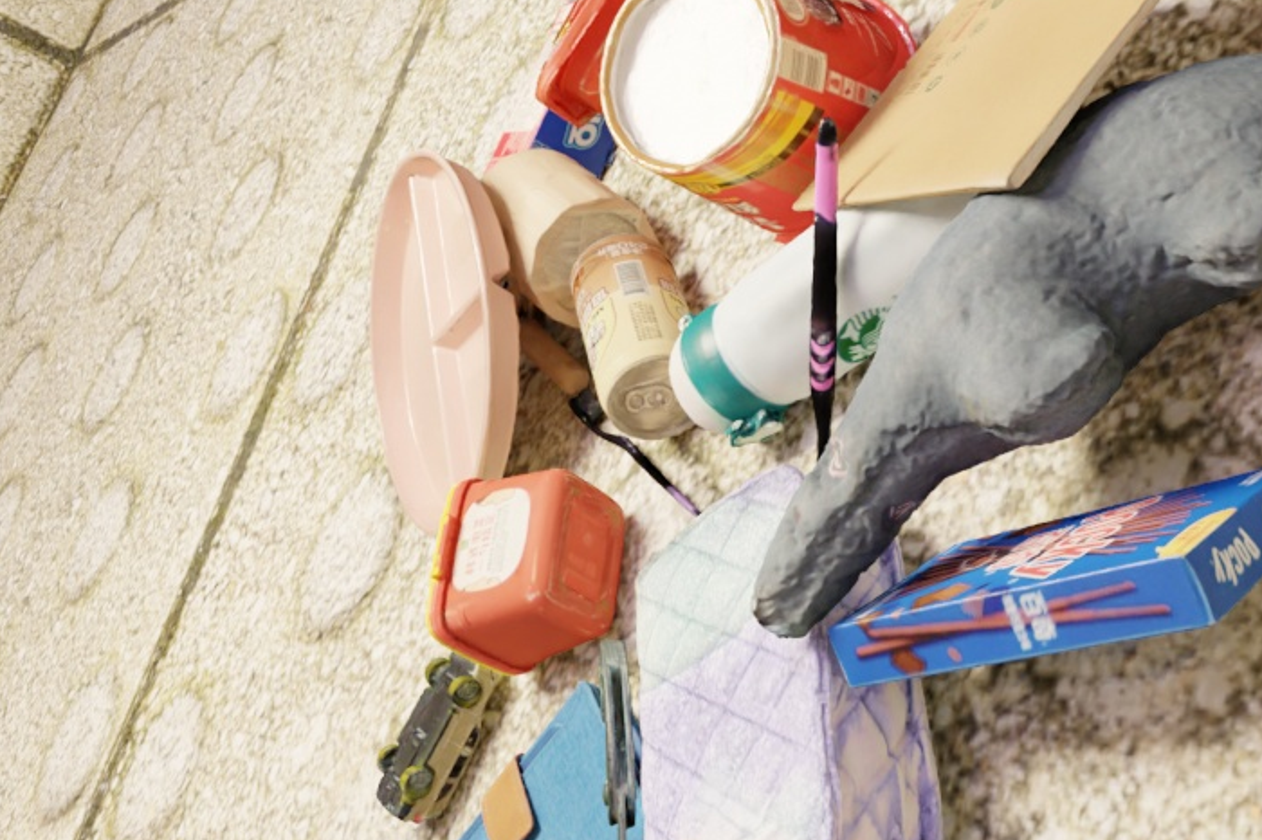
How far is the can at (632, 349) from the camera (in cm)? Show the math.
Opposite edges: (616, 234), (658, 439)
Real span ≈ 11.1 cm
Span in pixels = √((658 - 616)² + (439 - 234)²) = 209 px
Focal length ≈ 1650 px
Distance = focal length × real span / span in pixels = 1650 × 11.1 / 209 = 87.6 cm
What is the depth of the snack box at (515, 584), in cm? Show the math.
Opposite edges: (525, 473), (524, 673)
Real span ≈ 10.1 cm
Span in pixels = √((525 - 524)² + (673 - 473)²) = 200 px
Distance = focal length × real span / span in pixels = 1650 × 10.1 / 200 = 83.3 cm
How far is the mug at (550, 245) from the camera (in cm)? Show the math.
Opposite edges: (498, 157), (578, 327)
Real span ≈ 11.1 cm
Span in pixels = √((578 - 498)² + (327 - 157)²) = 188 px
Distance = focal length × real span / span in pixels = 1650 × 11.1 / 188 = 97.4 cm
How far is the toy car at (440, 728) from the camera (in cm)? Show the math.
Opposite edges: (475, 664), (394, 816)
Real span ≈ 9.0 cm
Span in pixels = √((475 - 394)² + (816 - 664)²) = 172 px
Distance = focal length × real span / span in pixels = 1650 × 9.0 / 172 = 86.3 cm
